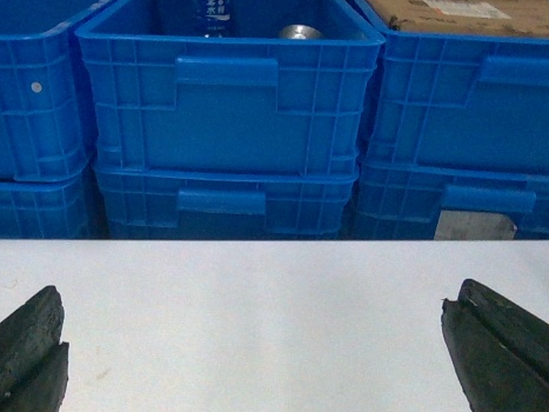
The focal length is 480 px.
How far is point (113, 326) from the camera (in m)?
0.420
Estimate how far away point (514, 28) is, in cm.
57.0
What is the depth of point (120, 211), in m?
0.583
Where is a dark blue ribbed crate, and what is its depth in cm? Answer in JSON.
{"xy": [483, 103], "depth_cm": 52.3}
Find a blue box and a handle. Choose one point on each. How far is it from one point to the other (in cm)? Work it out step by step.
Blue box: at (256, 103), depth ≈ 49.9 cm
Handle: at (191, 199), depth ≈ 54.7 cm
Offset in the image plane ≈ 12.5 cm
Depth offset = 54.7 - 49.9 = 4.8 cm
Straight-line distance = √(offset in the image plane² + depth offset²) = √(12.5² + 4.8²) = 13.4 cm
